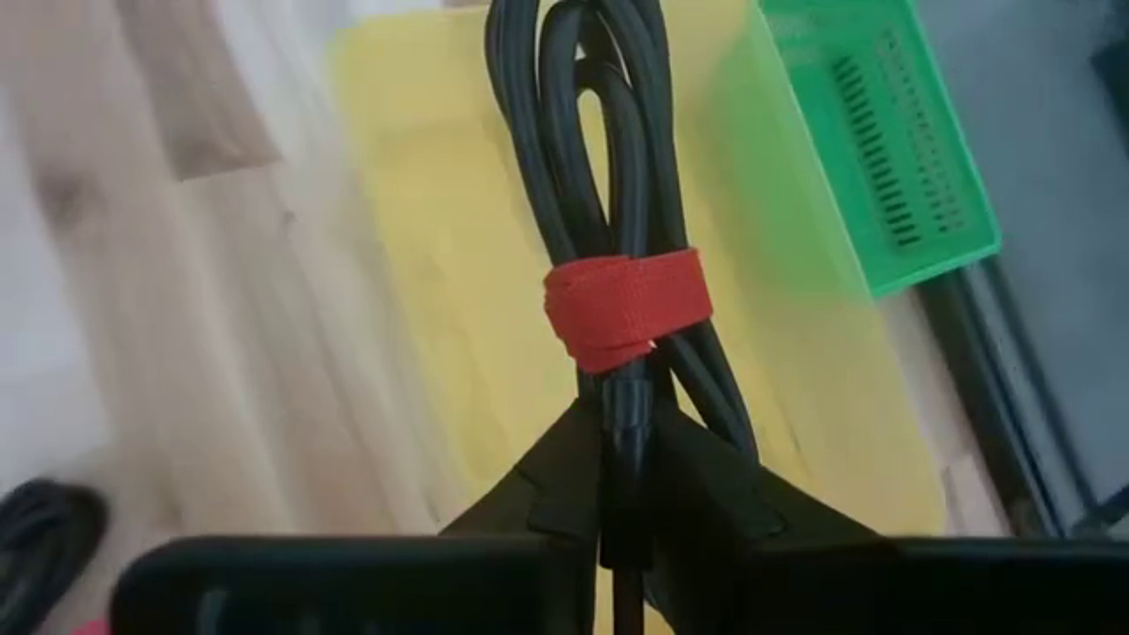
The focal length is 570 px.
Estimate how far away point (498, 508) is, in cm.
6.4
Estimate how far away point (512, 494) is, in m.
0.068
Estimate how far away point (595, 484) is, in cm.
7.2
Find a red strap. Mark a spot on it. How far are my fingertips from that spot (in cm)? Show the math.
Where the fingertips would meet: at (623, 420), depth ≈ 10.9 cm
Red strap: at (621, 309), depth ≈ 8.3 cm
Ahead = object depth - fingertip depth = 8.3 - 10.9 = -2.6 cm
Right of the fingertips ≈ -0.3 cm
Down from the fingertips ≈ -2.0 cm
Distance = √(ahead² + right² + down²) = √((-2.6)² + (-0.3)² + (-2.0)²) = 3.3 cm
